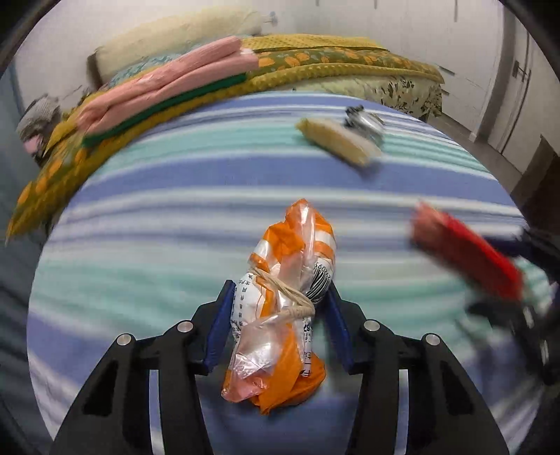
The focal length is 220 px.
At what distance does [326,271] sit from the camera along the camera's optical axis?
106 mm

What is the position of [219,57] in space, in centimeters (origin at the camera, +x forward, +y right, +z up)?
(27.2, -10.7, 31.4)

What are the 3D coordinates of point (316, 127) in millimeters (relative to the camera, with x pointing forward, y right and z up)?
(202, 39, 112)

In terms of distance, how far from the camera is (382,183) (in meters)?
0.179

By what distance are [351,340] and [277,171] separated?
0.159 metres

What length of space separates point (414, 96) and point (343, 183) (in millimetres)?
900

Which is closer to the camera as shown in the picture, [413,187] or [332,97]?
[413,187]

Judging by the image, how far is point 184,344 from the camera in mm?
67

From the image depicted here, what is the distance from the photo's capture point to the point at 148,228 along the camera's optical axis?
0.533 ft

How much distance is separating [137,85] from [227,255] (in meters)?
0.331

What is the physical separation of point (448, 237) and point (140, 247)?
240mm

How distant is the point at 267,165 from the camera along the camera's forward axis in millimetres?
199

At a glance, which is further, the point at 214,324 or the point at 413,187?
the point at 413,187

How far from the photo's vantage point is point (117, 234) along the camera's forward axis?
0.161 meters

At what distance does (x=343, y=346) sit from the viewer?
0.242 feet

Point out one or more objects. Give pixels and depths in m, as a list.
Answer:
- striped table (174, 217): 0.167 m

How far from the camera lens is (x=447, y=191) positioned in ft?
0.572

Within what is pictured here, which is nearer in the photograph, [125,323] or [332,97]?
[125,323]
